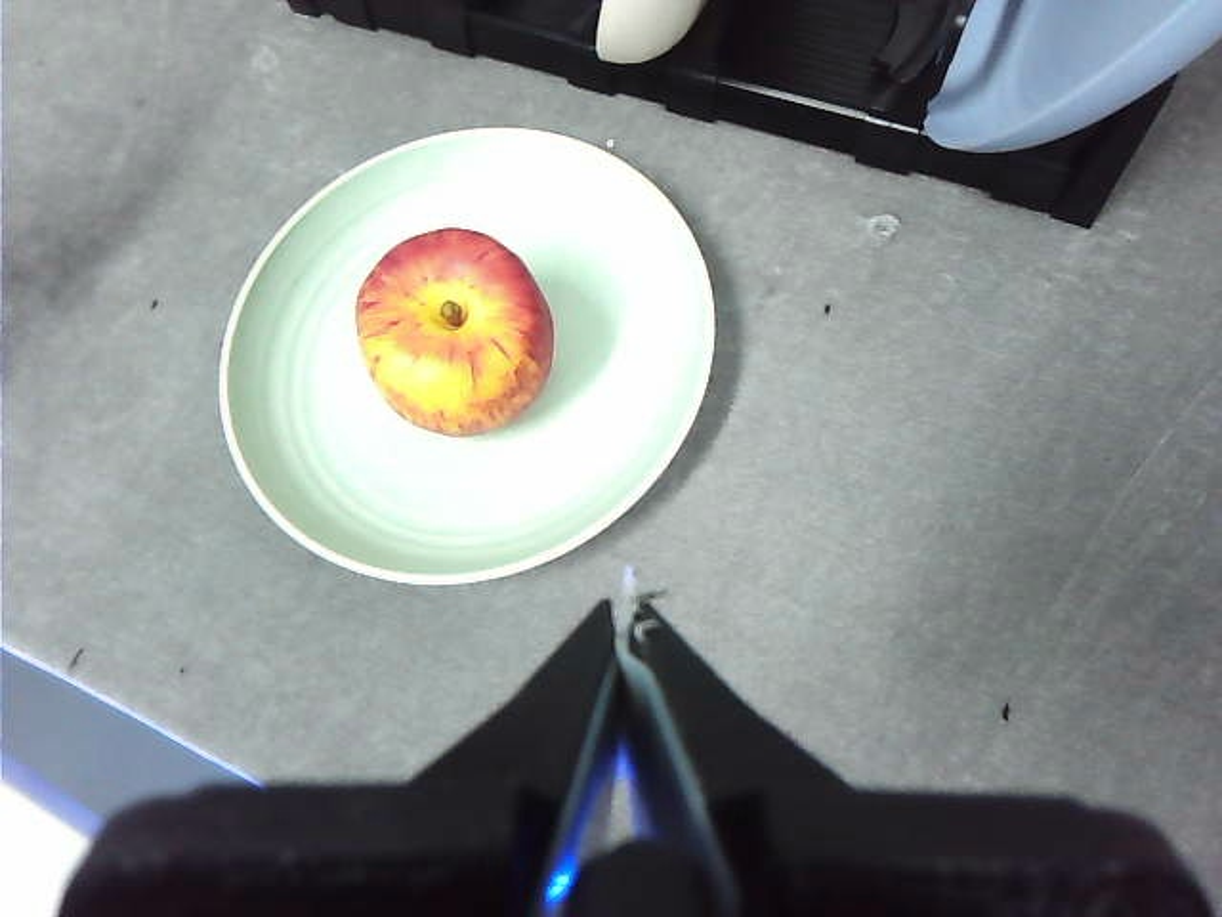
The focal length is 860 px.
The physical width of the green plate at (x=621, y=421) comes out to 19.9 centimetres.
